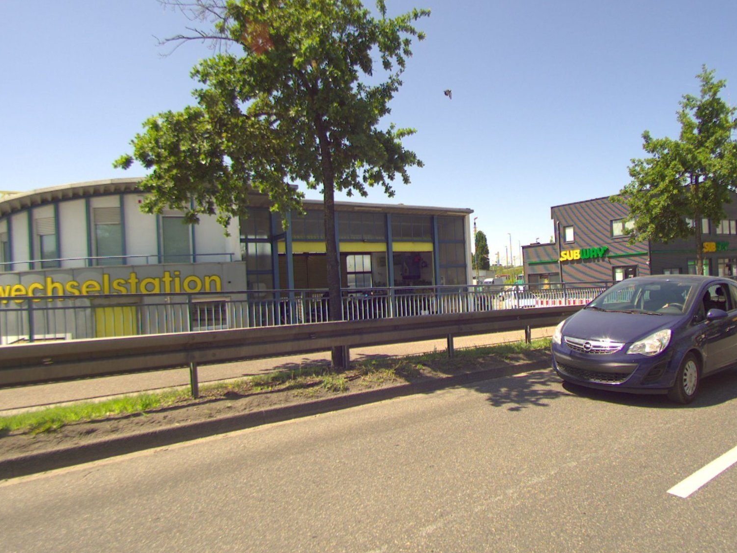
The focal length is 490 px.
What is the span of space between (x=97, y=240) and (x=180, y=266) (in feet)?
11.6

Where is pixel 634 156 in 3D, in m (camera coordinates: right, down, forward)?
(8.22, -3.55, 14.62)

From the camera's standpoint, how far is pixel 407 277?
104ft

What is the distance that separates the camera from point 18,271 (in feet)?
62.2

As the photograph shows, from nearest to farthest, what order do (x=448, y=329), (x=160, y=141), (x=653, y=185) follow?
(x=160, y=141)
(x=448, y=329)
(x=653, y=185)

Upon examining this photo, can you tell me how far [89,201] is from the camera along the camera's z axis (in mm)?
18188

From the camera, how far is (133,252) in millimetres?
18300

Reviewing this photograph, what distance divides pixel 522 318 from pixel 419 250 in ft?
60.4

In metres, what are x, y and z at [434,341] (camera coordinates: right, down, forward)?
(1.46, 1.37, 10.67)

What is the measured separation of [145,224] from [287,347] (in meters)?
14.8

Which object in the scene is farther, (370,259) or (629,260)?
(370,259)

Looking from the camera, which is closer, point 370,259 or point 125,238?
point 125,238

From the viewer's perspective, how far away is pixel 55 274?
55.7 ft

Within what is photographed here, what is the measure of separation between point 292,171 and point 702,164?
1222cm

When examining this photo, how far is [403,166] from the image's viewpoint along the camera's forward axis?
849 centimetres

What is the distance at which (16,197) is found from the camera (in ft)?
57.9

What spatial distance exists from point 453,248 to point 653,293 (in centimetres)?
2166

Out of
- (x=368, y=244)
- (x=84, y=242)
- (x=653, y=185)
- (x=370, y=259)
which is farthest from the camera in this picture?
(x=370, y=259)

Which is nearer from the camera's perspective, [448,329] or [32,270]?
[448,329]

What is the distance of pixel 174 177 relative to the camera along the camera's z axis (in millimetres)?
6205

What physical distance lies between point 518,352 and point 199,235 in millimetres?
14511

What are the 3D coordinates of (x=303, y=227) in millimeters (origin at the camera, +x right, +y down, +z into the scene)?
(-2974, -2170, 22730)

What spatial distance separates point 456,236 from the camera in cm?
2842
